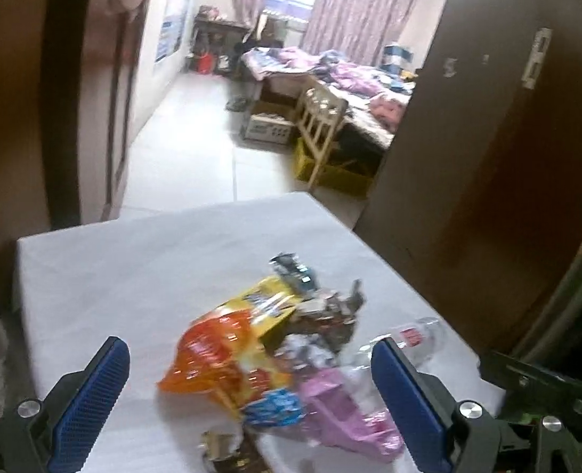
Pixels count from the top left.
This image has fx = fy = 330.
Query: which is deeper the spot at pixel (358, 136) or the spot at pixel (222, 129)
Result: the spot at pixel (222, 129)
Query: What's the depth of the spot at pixel (514, 207) in this frame?
Result: 588 millimeters
Query: Which has the larger depth value, the spot at pixel (458, 263) or the spot at pixel (2, 194)?
Result: the spot at pixel (458, 263)
Query: Depth-wise, the spot at pixel (337, 427) or the spot at pixel (137, 83): which comes first?
Result: the spot at pixel (337, 427)
